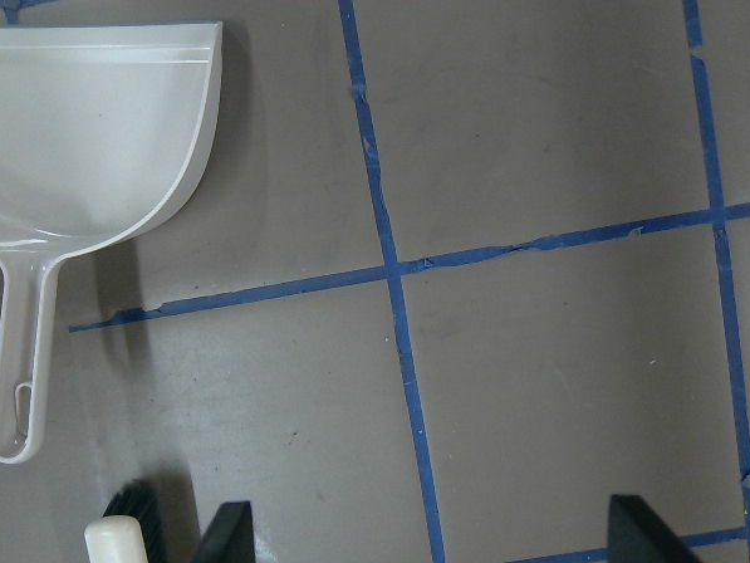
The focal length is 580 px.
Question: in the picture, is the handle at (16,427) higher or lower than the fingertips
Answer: Higher

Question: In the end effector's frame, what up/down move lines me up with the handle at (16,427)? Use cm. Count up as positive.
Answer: -4.3

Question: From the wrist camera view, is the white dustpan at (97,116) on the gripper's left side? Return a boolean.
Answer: True

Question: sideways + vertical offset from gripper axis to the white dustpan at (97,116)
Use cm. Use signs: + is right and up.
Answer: -22.2, 16.3

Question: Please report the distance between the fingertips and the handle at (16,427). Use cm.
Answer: 31.5

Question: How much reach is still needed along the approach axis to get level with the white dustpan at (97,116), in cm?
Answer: 28.6

